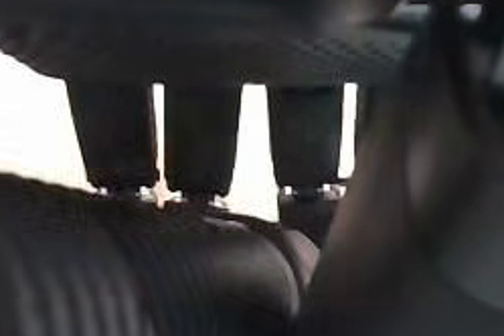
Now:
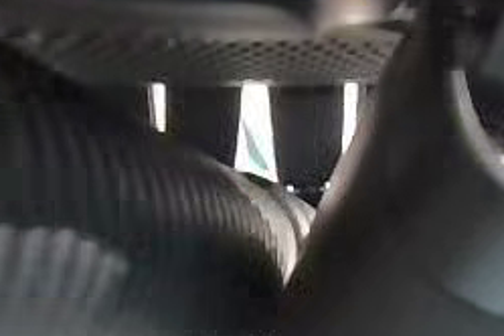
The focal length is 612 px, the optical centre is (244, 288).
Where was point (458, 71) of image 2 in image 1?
on the gripper
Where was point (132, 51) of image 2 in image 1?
on the gripper
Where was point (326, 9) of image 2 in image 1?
on the gripper
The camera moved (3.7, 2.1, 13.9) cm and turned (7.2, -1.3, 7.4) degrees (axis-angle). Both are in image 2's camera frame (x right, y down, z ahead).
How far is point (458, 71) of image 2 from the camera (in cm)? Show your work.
In image 1: it moves with the camera, so can't triangulate
Estimated depth ≈ 5.4 cm
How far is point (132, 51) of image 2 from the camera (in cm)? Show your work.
In image 1: it moves with the camera, so can't triangulate
Estimated depth ≈ 7.5 cm
